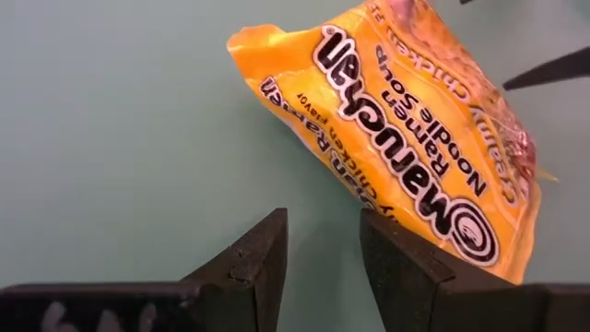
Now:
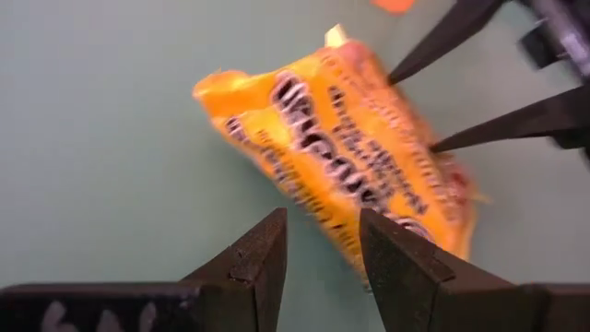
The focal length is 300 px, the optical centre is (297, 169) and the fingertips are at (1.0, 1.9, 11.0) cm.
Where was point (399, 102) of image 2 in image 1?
[457, 62]
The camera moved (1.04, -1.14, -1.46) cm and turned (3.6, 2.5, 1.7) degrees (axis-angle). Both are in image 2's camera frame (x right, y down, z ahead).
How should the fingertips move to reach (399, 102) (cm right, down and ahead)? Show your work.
Match in image 1: (457, 62)
Lens distortion: small
Without the rotation = (457, 62) rotated by (-3.6, -2.5, -1.7) degrees = (435, 81)
Shift in x = 435 − 399 = 36 px
Pixels from centre = 435 − 297 = 138 px
Depth = (focal length × move right − pixels from centre × move ahead) ÷ shift = (300 × 1.04 − 138 × (-1.46)) ÷ 36 = (312 − (-201.48)) ÷ 36 = 513.48 ÷ 36 = 14.3 cm
Right of the camera = (x − centre x) × depth ÷ focal length = (399 − 297) × 14.3 ÷ 300 = 4.9 cm
Down from the camera = (y − centre y) × depth ÷ focal length = (102 − 169) × 14.3 ÷ 300 = -3.2 cm
From the fingertips = (right, down, depth) − fingertips = (4.9, -3.2, 14.3) − (1.0, 1.9, 11.0) = (3.9, -5.1, 3.3) cm
Would the fingertips close on that exact spot? no
